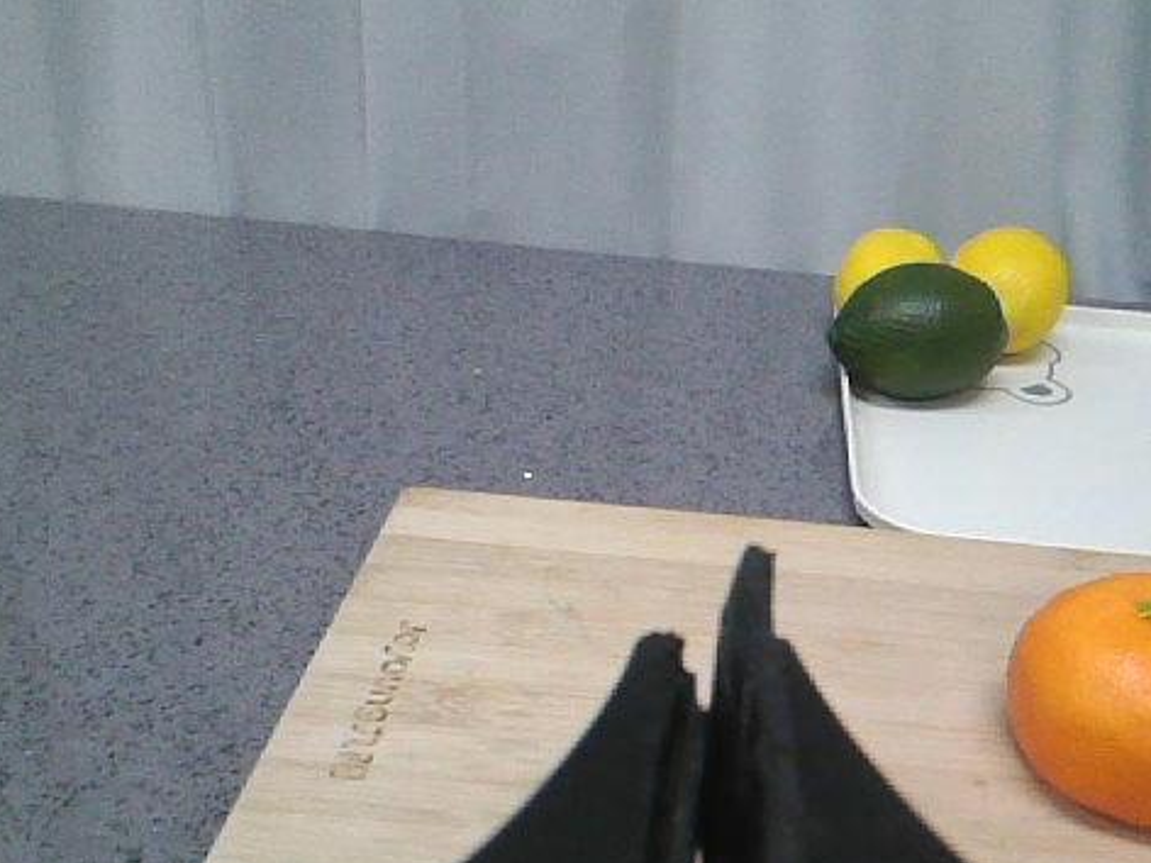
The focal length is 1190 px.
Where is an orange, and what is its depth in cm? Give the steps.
Pixel: (1144, 698)
Edges: (1144, 574), (1144, 825)
Size in pixels = 825 − 574 = 251 px
Real size ≈ 7.1 cm
Distance = focal length × real size / size in pixels = 1190 × 7.1 / 251 = 33.7 cm
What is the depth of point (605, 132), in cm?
72.3
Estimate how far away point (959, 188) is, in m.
0.735
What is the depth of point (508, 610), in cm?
40.2
